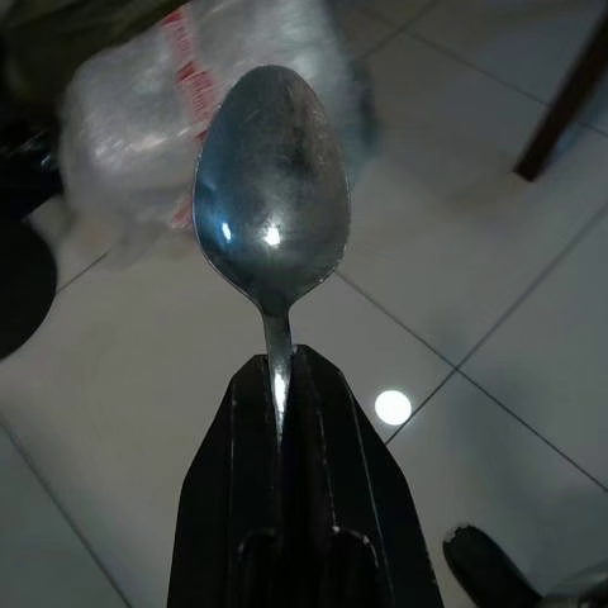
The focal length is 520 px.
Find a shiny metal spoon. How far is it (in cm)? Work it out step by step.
Pixel: (271, 190)
Edges: (204, 252), (342, 252)
Size in pixels = 342 - 204 = 138 px
True size ≈ 3.2 cm
Distance from the camera = focal length * true size / size in pixels = 520 * 3.2 / 138 = 12.1 cm
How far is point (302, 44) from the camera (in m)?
0.700
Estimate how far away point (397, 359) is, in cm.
79.5
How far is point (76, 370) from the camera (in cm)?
83.4
